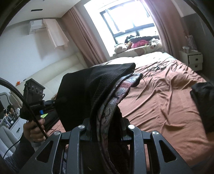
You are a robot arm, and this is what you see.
Point <166, 106> sits 0.31 m from the camera.
Point <139, 48> sits 1.45 m from the camera.
Point <133, 60> sits 1.21 m from the camera.
Point <139, 52> sits 1.49 m from the camera.
Point <69, 55> sits 1.75 m from the camera.
Point <150, 85> sits 0.51 m from the camera.
Point <170, 139> has a depth from the camera of 0.19 m.
